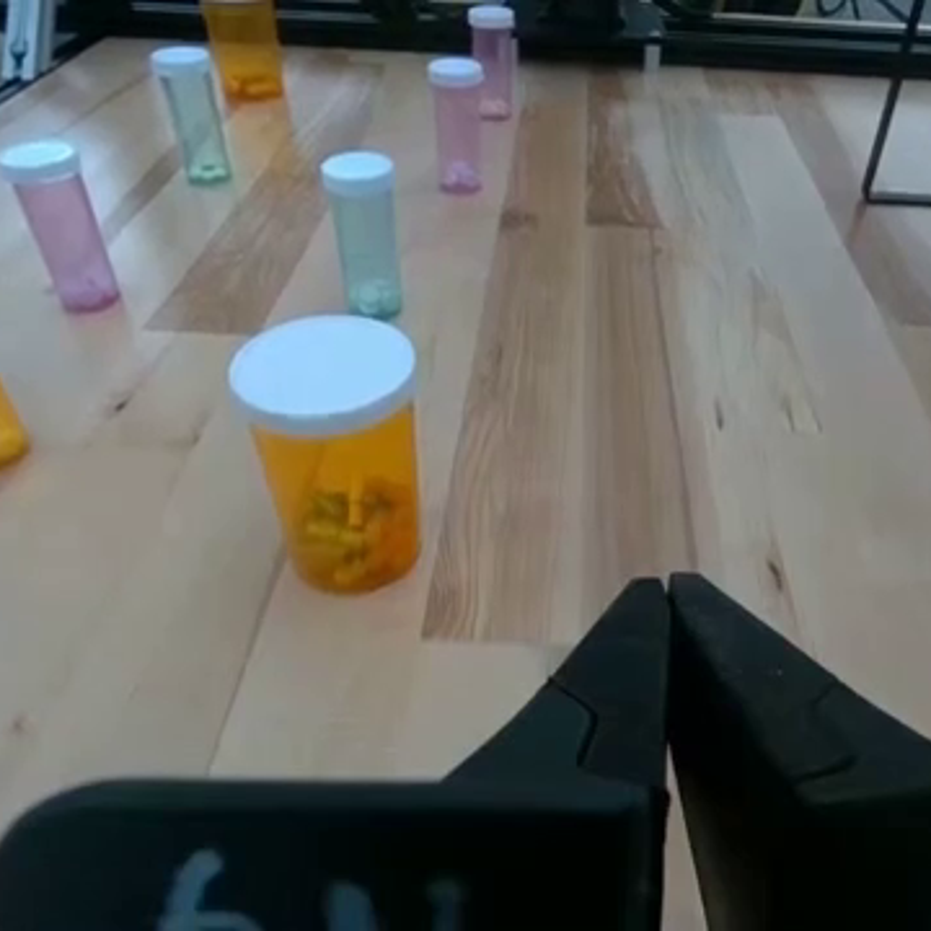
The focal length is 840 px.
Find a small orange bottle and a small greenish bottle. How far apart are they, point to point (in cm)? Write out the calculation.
Small orange bottle: pixel (321, 376), depth ≈ 20.4 cm
Small greenish bottle: pixel (182, 68), depth ≈ 40.0 cm
Difference across the image ≈ 21.5 cm
Depth difference = 40.0 − 20.4 = 19.6 cm
Straight-line distance = √(difference across the image² + depth difference²) = √(21.5² + 19.6²) = 29.1 cm
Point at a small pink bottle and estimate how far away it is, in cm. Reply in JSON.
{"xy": [40, 166], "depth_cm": 30.1}
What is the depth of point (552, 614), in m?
0.24
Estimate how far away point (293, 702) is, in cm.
21.0
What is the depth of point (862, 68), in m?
0.65
